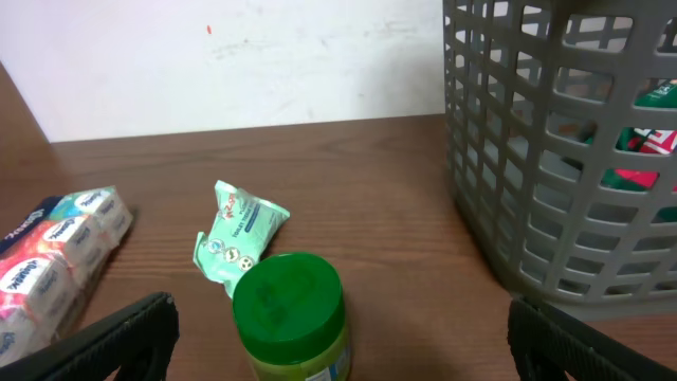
Prompt: If a sensor reports each object's distance from the lens in meters, which reading would be lower, the green-lidded jar or the mint-green sachet at (250, 218)?
Response: the green-lidded jar

Prompt: Would it be accurate to say the mint-green sachet at (250, 218) is farther from the camera than the green-lidded jar?
Response: yes

